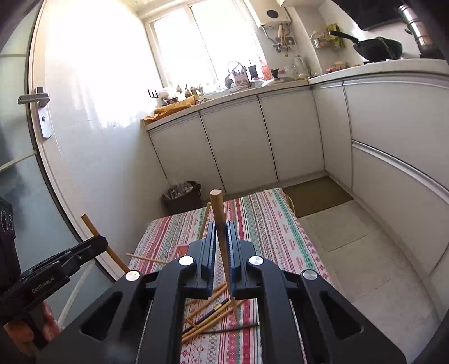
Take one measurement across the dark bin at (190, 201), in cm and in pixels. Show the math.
True span ≈ 25.6 cm
Opposite edges: (162, 202), (200, 192)
Apparent span = √((200 − 162)² + (202 − 192)²) = 39 px
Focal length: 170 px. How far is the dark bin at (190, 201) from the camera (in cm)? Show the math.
Depth = focal length × true span ÷ apparent span = 170 × 25.6 ÷ 39 = 111.6 cm
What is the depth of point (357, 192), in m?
0.764
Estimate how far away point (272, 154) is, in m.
1.145
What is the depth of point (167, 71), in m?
1.510
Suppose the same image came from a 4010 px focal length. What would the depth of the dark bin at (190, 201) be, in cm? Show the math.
Depth = focal length × true span ÷ apparent span = 4010 × 25.6 ÷ 39 = 2632.2 cm
